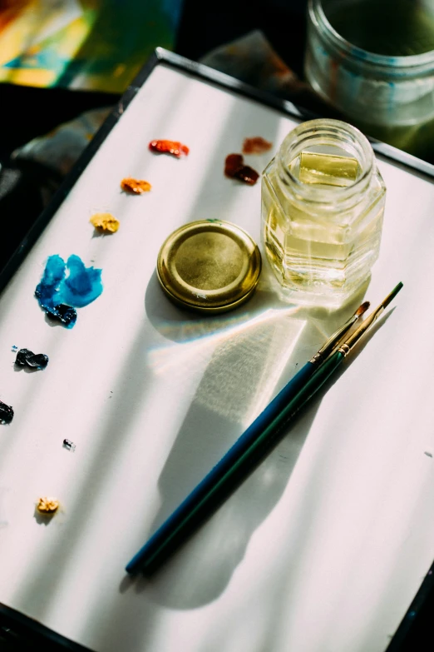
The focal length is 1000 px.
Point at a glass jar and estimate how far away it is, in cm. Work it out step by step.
Pixel: (323, 216)
Edges: (319, 304), (326, 119)
Size in pixels = sqrt((326 - 319)^2 + (304 - 119)^2) = 185 px
True size: about 8.7 cm
Distance from the camera = focal length * true size / size in pixels = 1000 * 8.7 / 185 = 47.0 cm
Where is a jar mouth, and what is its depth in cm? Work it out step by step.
Pixel: (327, 139)
Edges: (279, 150), (372, 165)
Size in pixels = sqrt((372 - 279)^2 + (165 - 150)^2) = 94 px
True size: about 4.4 cm
Distance from the camera = focal length * true size / size in pixels = 1000 * 4.4 / 94 = 46.8 cm
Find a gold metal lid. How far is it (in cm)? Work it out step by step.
Pixel: (209, 266)
Edges: (157, 266), (261, 264)
Size in pixels = sqrt((261 - 157)^2 + (266 - 264)^2) = 104 px
True size: about 5.2 cm
Distance from the camera = focal length * true size / size in pixels = 1000 * 5.2 / 104 = 50.0 cm
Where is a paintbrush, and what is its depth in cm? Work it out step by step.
Pixel: (246, 439)
Edges: (129, 571), (368, 301)
Size in pixels = sqrt((368 - 129)^2 + (571 - 301)^2) = 361 px
True size: about 16.5 cm
Distance from the camera = focal length * true size / size in pixels = 1000 * 16.5 / 361 = 45.7 cm
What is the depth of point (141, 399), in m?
0.486
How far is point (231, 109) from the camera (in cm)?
55.6
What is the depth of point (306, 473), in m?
0.468
